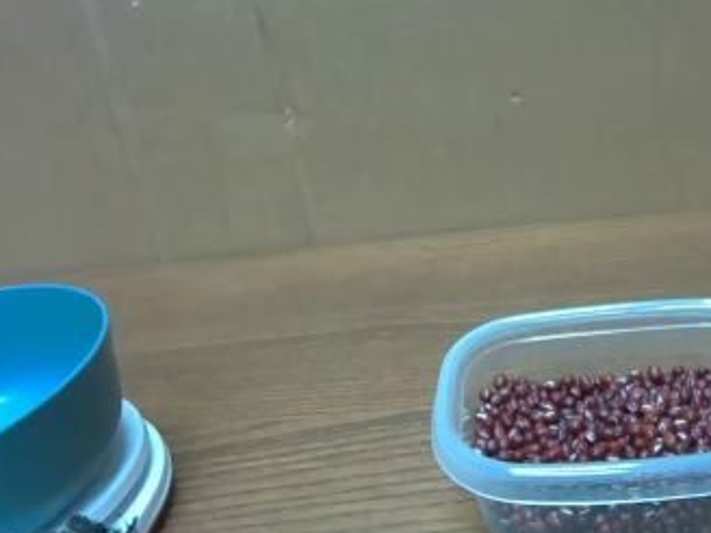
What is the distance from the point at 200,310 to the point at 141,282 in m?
0.101

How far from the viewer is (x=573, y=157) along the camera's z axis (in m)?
0.580

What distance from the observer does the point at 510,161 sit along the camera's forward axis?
1.946 ft

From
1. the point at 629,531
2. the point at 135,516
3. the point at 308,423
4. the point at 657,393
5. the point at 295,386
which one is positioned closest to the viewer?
the point at 629,531

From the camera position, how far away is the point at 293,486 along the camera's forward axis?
1.222ft

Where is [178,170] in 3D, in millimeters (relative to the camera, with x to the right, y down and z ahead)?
(-149, -83, 657)

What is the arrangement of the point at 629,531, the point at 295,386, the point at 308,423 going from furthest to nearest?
the point at 295,386, the point at 308,423, the point at 629,531

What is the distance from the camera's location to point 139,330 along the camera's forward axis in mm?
575

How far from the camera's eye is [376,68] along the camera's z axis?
58.3 centimetres

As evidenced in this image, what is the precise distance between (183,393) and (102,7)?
0.325 meters

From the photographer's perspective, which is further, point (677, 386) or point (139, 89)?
point (139, 89)

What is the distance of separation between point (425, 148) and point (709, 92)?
238 mm

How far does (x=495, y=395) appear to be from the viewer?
0.323 metres

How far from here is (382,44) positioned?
0.575 metres

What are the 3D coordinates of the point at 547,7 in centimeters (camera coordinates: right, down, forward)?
(14.9, -20.1, 53.6)

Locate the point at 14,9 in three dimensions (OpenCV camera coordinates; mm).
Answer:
(-264, -202, 623)

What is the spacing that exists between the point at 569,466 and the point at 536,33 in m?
0.403

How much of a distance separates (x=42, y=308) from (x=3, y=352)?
0.034m

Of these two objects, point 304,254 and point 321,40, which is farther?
point 304,254

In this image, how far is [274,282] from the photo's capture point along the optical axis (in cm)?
60.6

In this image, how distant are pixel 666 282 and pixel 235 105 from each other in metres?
0.379

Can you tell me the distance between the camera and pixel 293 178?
0.638m

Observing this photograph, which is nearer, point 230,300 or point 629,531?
point 629,531
